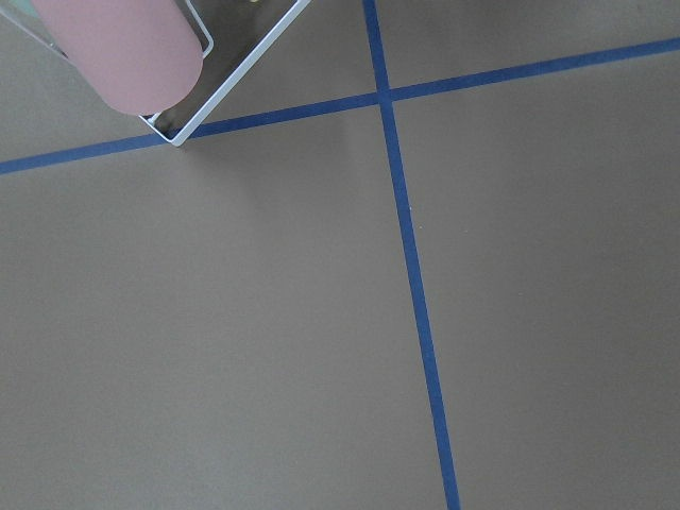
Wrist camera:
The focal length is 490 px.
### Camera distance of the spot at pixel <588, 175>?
380mm

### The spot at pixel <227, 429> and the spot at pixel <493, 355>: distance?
216mm

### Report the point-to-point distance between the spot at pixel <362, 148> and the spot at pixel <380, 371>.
176mm

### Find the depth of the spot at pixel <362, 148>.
389mm

